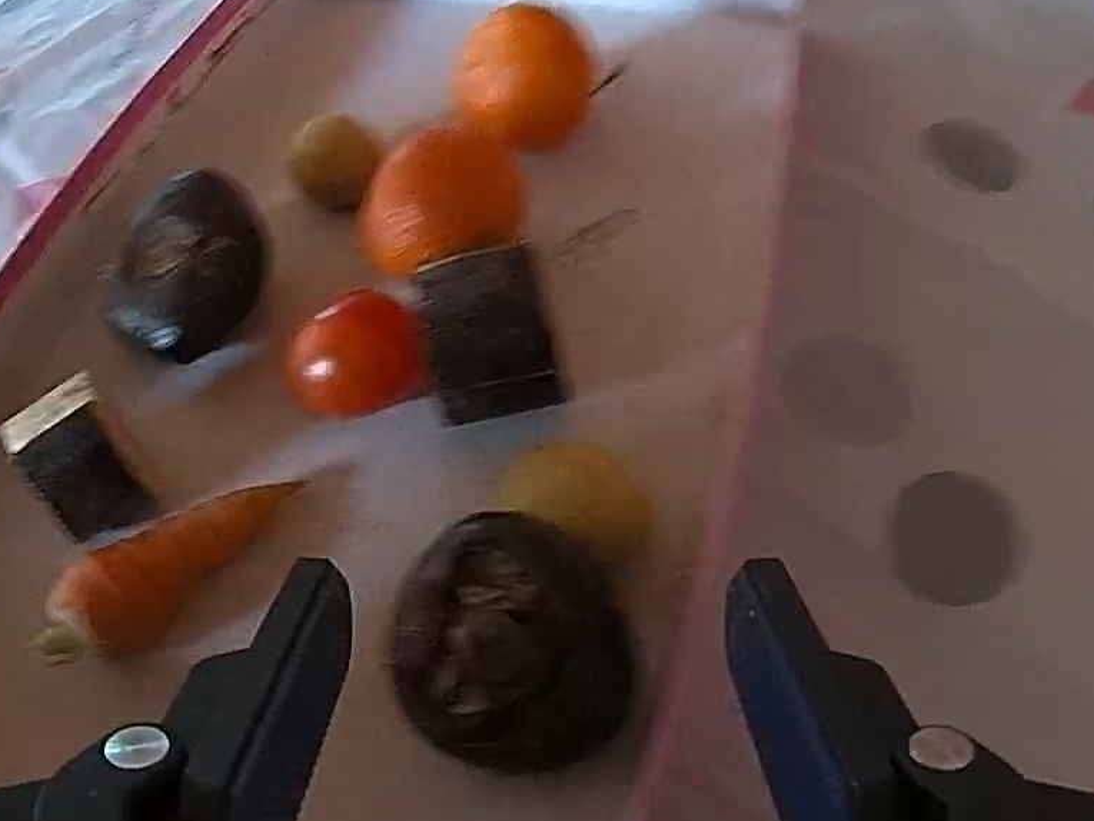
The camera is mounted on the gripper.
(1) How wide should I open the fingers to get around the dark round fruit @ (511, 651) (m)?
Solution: about 0.039 m
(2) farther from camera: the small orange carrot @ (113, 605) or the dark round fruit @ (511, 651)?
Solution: the small orange carrot
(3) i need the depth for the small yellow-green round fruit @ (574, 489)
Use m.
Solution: about 0.157 m
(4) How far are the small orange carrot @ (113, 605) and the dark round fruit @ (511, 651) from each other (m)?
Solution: about 0.084 m
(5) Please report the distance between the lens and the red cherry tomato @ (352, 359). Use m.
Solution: about 0.179 m
